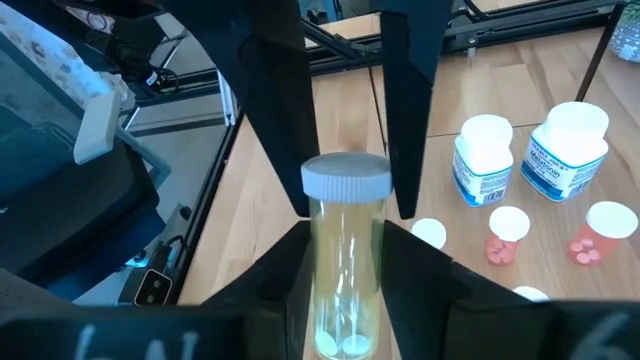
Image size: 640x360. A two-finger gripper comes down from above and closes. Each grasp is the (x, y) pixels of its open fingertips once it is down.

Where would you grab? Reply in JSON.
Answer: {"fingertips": [[448, 164], [520, 148]]}

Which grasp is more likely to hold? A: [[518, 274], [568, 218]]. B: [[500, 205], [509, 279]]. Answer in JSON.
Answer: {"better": "B", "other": "slips"}

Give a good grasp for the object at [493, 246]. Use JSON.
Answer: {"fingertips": [[473, 230], [537, 250]]}

